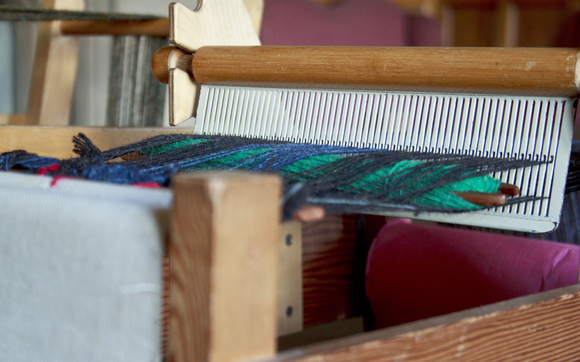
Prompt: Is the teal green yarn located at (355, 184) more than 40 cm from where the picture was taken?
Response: Yes

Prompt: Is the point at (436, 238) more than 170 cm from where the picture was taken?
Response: No

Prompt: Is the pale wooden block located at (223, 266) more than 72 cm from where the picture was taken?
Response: No

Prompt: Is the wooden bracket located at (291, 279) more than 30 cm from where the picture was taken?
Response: Yes

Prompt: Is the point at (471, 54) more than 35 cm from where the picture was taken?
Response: Yes

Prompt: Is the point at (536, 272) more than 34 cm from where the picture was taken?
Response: Yes

